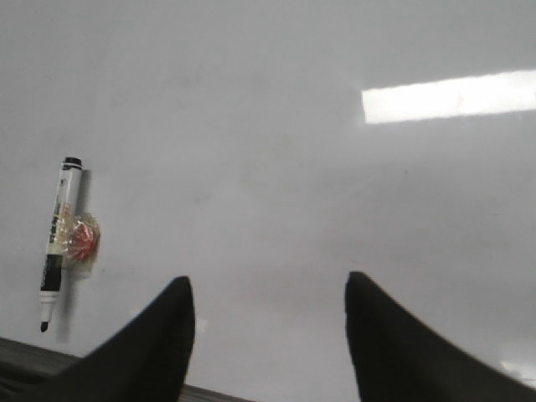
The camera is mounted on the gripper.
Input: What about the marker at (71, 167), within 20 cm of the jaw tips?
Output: no
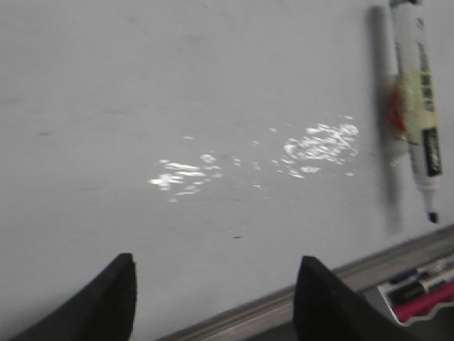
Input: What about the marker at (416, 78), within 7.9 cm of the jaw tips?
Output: no
